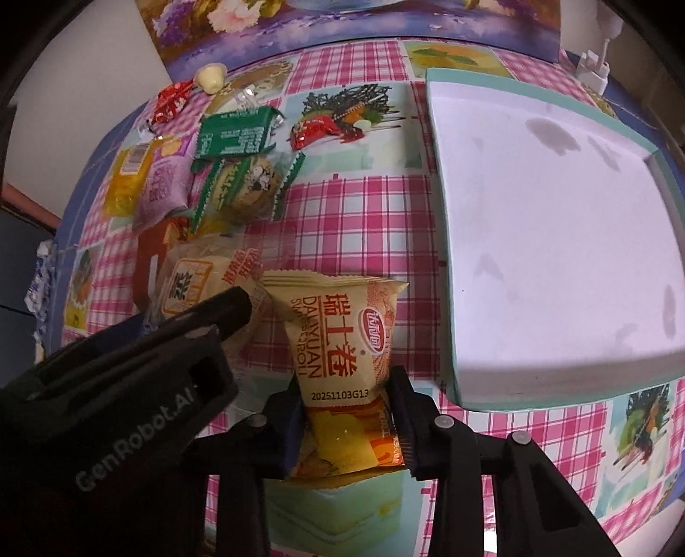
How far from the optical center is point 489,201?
5.32 inches

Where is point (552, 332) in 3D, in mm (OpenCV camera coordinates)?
(115, 17, 113)

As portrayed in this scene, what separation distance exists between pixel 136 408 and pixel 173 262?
0.364ft

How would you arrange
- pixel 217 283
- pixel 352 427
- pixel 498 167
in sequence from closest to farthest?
1. pixel 352 427
2. pixel 217 283
3. pixel 498 167

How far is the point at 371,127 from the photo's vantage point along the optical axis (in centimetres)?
16.8

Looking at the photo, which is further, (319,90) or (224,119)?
(319,90)

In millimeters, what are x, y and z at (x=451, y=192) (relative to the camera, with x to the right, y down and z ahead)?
(63, -66, 141)

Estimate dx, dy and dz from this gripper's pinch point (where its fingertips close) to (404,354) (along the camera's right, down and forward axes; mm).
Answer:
(28, -9, 2)

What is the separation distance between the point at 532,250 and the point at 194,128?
348 millimetres

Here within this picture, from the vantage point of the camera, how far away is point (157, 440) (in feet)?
0.121

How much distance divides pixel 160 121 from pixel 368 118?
1.120ft

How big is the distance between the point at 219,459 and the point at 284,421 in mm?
25

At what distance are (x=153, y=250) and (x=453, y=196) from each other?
0.685ft

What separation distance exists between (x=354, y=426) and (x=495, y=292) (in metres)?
0.099

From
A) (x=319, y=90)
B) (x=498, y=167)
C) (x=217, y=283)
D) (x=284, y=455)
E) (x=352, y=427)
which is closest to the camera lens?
(x=284, y=455)

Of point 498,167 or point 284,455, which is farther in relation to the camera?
point 498,167

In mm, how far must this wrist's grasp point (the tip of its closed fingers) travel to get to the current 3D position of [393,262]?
64

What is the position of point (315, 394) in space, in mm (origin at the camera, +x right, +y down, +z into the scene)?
(-12, 34, 92)

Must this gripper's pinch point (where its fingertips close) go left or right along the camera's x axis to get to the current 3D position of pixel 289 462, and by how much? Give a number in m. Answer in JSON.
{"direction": "left", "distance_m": 0.018}

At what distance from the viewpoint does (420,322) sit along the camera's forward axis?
13.3 centimetres

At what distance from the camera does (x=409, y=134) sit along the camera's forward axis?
160 mm

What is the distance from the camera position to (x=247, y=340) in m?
0.136

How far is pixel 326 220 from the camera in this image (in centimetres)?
15.5

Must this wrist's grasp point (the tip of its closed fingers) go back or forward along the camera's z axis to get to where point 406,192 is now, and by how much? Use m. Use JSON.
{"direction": "forward", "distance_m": 0.020}

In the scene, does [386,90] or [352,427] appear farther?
[386,90]

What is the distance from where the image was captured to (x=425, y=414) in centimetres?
8.2

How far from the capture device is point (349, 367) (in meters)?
0.093
